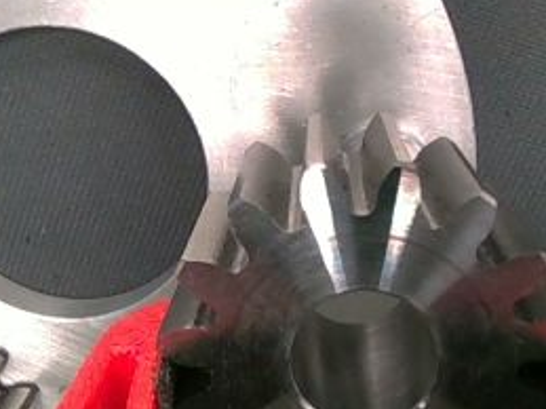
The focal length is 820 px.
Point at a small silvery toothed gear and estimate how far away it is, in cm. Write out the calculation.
Location: (365, 319)
Edges: (183, 265), (545, 398)
Size in the image = √((545 - 183)² + (398 - 265)²) = 386 px
Real size ≈ 3.9 cm
Distance = focal length · real size / size in the image = 820 · 3.9 / 386 = 8.3 cm
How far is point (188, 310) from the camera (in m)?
0.08
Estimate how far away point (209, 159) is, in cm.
13.5
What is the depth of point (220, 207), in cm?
10.7
